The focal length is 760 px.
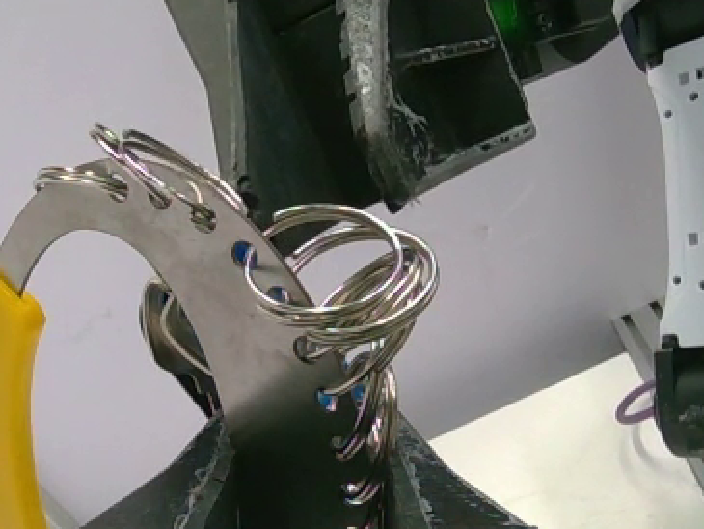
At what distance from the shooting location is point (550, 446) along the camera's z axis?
683mm

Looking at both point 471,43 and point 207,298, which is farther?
point 471,43

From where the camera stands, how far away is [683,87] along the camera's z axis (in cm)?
47.2

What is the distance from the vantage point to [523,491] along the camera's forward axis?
653 mm

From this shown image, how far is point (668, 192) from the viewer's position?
48.6cm

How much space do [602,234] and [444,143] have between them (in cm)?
62.8

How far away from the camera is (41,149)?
72.6cm

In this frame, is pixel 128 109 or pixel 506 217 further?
pixel 506 217

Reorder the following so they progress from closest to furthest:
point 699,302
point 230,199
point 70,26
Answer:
point 230,199 < point 699,302 < point 70,26

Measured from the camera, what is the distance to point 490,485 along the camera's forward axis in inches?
26.78

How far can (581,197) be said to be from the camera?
0.748m

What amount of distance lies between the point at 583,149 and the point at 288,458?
66.9cm

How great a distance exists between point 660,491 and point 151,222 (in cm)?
56.3

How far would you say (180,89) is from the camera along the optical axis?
2.274 ft

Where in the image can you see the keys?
(350,278)

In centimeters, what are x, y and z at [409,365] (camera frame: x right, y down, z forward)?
(6.4, 11.3, 84.0)

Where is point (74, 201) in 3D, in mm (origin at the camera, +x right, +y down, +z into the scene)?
(-43, -10, 118)

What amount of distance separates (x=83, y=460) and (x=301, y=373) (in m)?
0.880
